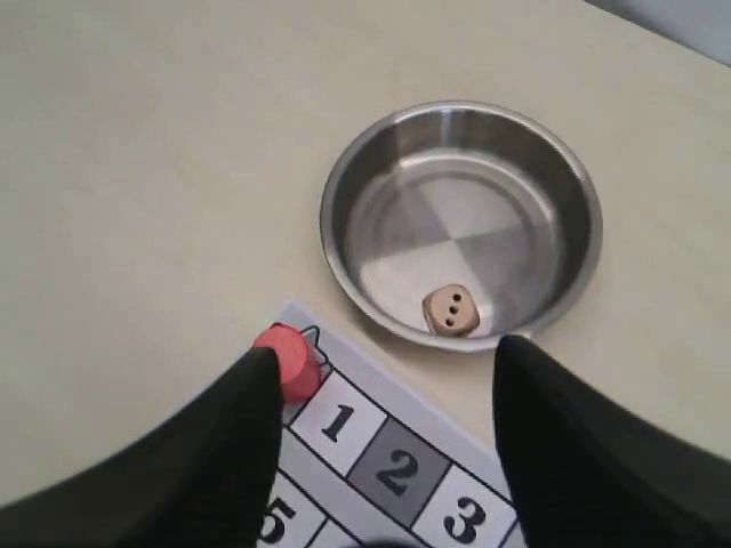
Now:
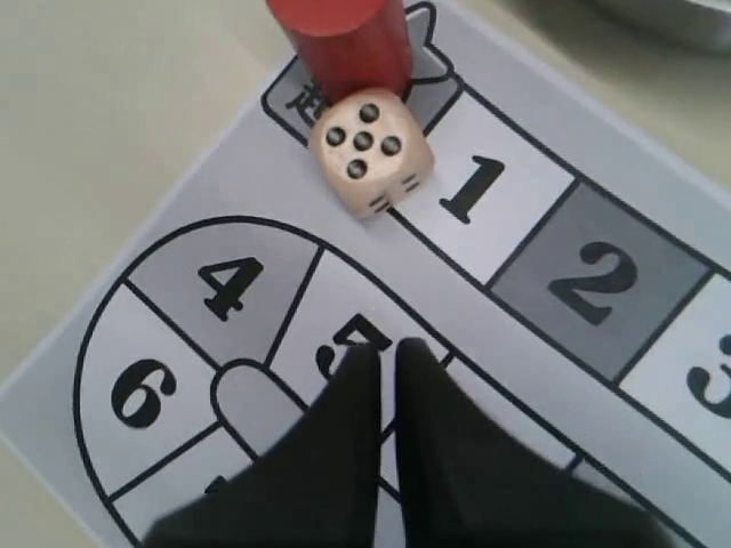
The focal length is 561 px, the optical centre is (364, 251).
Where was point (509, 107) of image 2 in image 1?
[355, 380]
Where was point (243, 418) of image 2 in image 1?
out of view
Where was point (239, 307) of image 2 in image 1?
hidden
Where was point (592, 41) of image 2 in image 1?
[393, 346]
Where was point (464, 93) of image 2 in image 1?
[333, 371]
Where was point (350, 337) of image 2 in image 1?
[273, 511]
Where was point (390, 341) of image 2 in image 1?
[294, 512]
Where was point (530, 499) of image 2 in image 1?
on the gripper
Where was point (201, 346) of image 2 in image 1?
hidden
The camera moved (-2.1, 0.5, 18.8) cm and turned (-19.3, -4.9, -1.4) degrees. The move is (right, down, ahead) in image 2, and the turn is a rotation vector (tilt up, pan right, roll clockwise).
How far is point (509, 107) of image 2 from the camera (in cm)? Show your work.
In image 1: (355, 380)
Lens distortion: small
Corrected for the turn = (355, 380) rotated by (19.3, 4.9, 1.4) degrees = (402, 189)
Parallax in x = 402 - 509 = -107 px
Pixels from centre = 402 - 364 = 38 px
Depth = (focal length * move right - pixels from centre * move ahead) / parallax = (561 * (-2.1) - 38 * 18.8) / (-107) = (-1178.1 - 714.4) / (-107) = -1892.5 / (-107) = 17.7 cm
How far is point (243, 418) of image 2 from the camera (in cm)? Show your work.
In image 1: out of view, so can't triangulate
Estimated depth ~ 18.3 cm
